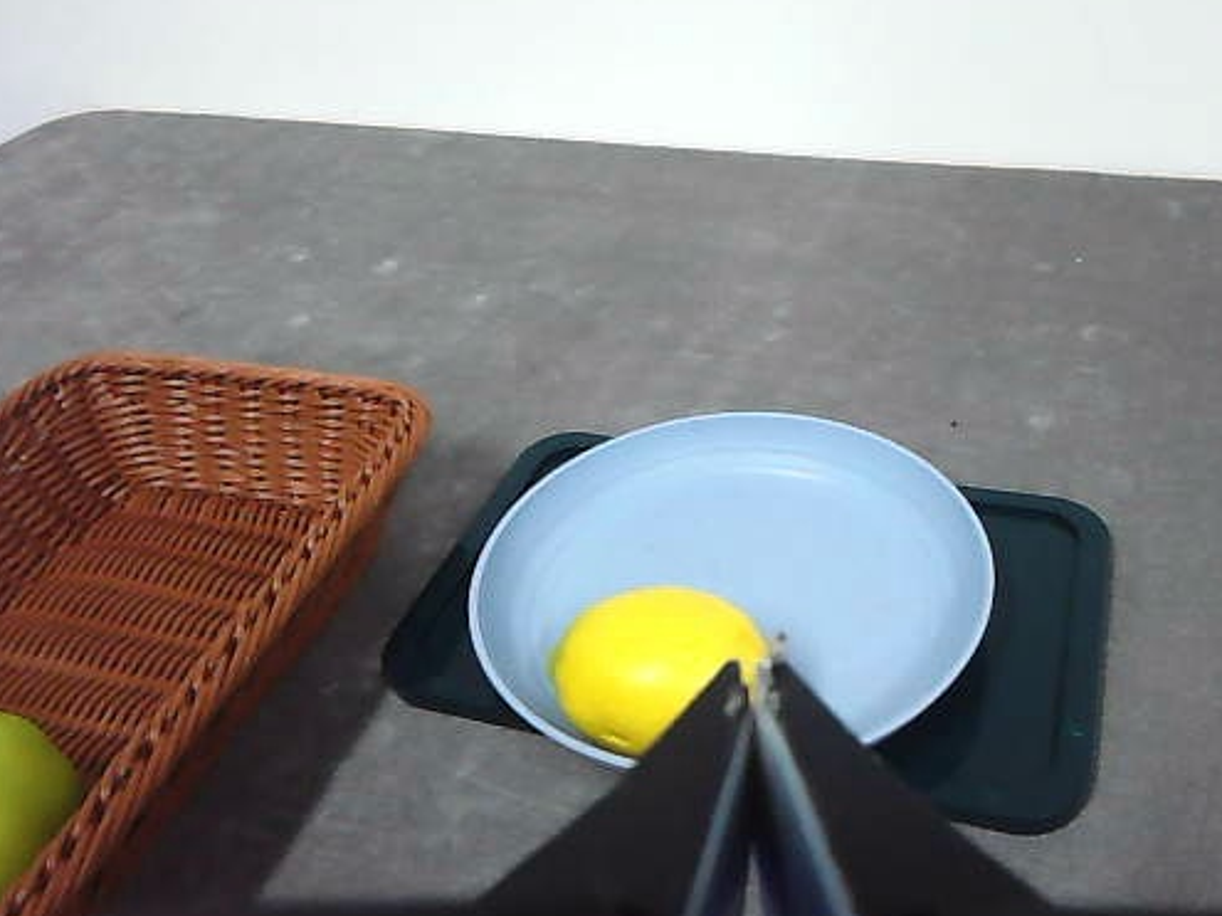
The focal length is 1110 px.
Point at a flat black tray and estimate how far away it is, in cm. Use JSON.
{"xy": [1043, 628], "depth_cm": 42.7}
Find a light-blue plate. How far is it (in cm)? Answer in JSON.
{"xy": [808, 529], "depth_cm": 46.8}
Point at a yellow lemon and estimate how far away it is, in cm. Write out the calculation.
Pixel: (648, 662)
Edge pixels: (565, 715), (730, 602)
Size in the image = sqrt((730 - 565)^2 + (715 - 602)^2) = 200 px
Actual size ≈ 6.6 cm
Depth = focal length * actual size / size in the image = 1110 * 6.6 / 200 = 36.6 cm
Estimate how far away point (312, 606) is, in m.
0.417
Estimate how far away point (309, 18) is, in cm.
82.8
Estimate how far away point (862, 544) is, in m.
0.458
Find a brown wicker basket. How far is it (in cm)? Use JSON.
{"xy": [166, 529], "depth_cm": 48.9}
